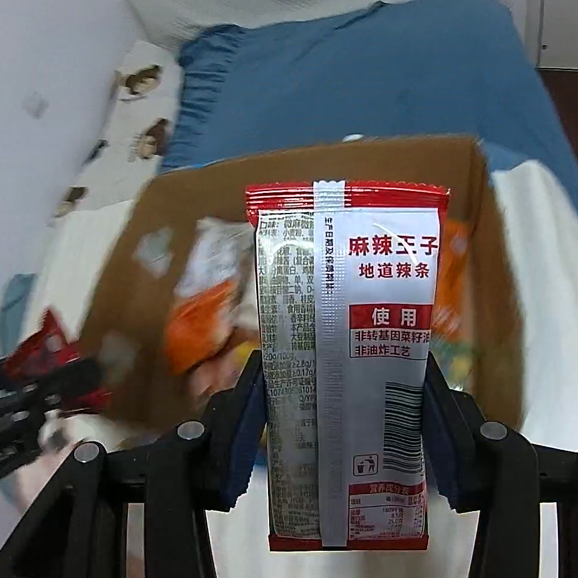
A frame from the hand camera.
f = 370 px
Let's figure out how wide the long red-and-white packet is. Answer in a sentence.
It's about 0.046 meters across.
Which is at a greater distance from the camera, the long red-and-white packet or the box? Tell me briefly.
The box, I'd say.
So how far is the box seen at [131, 301] from the long red-and-white packet seen at [348, 255]? Tell me briefly.
roughly 0.303 meters
